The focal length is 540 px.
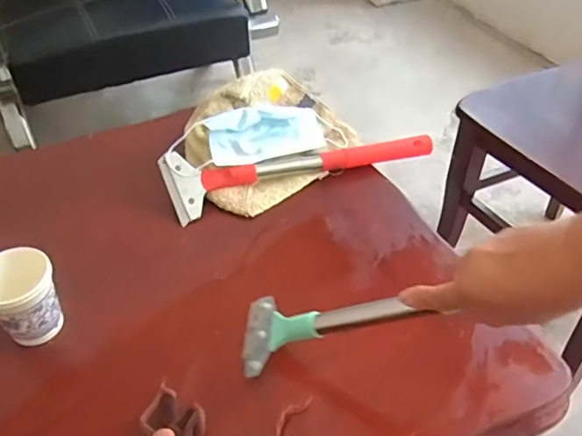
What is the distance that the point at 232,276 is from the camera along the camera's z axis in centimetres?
63.5

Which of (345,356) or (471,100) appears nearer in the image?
(345,356)

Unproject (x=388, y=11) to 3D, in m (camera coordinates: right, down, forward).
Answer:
(0.396, -0.837, 2.178)

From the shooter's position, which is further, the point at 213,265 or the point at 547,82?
the point at 547,82

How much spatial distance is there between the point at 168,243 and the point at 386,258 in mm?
275

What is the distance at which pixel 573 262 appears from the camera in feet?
1.130

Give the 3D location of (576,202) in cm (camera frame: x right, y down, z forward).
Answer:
(44.9, -2.4, 84.6)

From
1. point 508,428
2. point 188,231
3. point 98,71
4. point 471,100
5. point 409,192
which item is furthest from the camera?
point 409,192

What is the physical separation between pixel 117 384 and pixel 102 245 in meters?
0.199

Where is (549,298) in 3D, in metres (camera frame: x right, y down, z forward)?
(0.175, 0.054, 0.365)

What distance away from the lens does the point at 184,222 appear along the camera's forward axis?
702 mm

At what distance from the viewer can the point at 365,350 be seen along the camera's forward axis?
0.614 metres

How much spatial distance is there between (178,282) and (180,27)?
2.515 feet

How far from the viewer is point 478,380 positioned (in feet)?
1.788

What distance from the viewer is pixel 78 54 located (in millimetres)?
1169

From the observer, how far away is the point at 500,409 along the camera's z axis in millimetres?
527

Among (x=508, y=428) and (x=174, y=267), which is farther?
(x=174, y=267)

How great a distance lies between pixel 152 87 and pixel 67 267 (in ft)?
3.957

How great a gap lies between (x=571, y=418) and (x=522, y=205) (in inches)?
24.96

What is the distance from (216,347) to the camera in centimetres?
57.4

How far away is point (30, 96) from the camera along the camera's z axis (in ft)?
3.814

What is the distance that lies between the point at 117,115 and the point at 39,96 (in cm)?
52.4

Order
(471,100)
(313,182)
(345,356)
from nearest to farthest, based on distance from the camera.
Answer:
(345,356) → (313,182) → (471,100)
